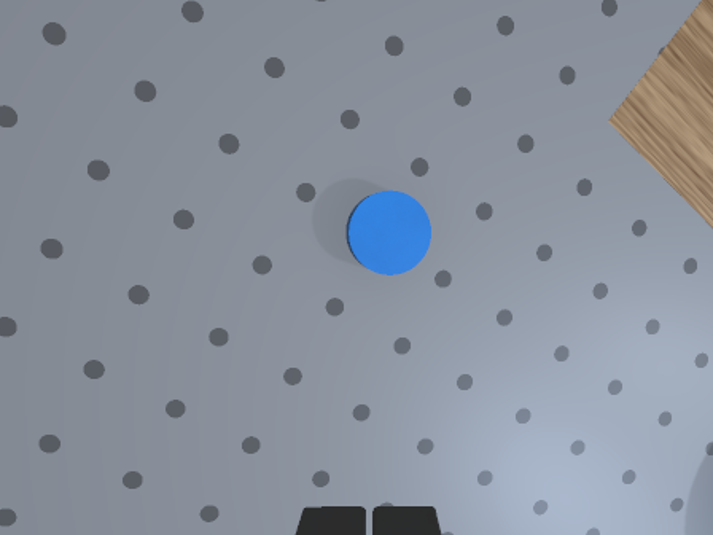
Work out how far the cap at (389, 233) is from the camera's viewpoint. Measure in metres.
0.295m
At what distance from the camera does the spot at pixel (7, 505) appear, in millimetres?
298mm
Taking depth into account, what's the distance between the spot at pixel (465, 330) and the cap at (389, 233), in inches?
3.3in
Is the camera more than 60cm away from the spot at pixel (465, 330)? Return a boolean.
False
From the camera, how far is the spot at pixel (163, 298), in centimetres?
29.9cm
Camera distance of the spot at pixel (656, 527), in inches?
14.0in
